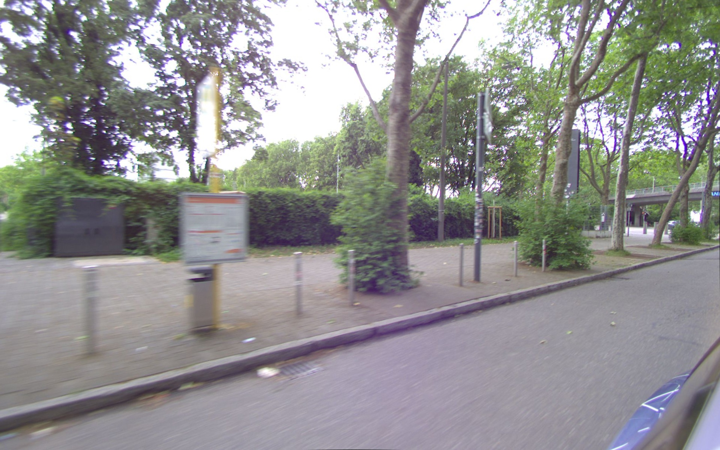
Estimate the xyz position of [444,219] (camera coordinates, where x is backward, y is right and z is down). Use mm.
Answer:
(-19659, 4709, -45)

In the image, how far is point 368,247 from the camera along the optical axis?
7.13 meters

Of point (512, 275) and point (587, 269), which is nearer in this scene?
point (512, 275)

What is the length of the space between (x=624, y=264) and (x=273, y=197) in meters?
12.7

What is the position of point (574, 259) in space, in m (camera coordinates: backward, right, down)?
(-11.15, 6.56, 1.13)

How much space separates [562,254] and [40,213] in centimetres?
1496

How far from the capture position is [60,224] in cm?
1020

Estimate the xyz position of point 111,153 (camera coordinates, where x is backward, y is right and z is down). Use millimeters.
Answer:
(-22251, -14586, -3894)

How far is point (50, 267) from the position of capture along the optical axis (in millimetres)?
8530

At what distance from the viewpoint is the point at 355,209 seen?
757 cm

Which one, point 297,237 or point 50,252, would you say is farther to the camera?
point 297,237

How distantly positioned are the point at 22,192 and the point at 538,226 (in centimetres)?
1485

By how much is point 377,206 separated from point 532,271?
5761 millimetres

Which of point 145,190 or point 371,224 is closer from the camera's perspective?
point 371,224

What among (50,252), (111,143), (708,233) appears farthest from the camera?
(708,233)

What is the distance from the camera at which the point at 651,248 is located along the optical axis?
19660mm

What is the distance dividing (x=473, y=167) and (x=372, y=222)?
3426 centimetres

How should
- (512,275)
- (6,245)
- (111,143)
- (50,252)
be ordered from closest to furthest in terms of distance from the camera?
1. (512,275)
2. (50,252)
3. (6,245)
4. (111,143)

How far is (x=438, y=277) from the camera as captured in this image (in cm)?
908

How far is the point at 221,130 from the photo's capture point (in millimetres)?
4876

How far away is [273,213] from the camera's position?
14.4 m

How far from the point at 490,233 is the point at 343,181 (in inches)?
693

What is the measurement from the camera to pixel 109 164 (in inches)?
928
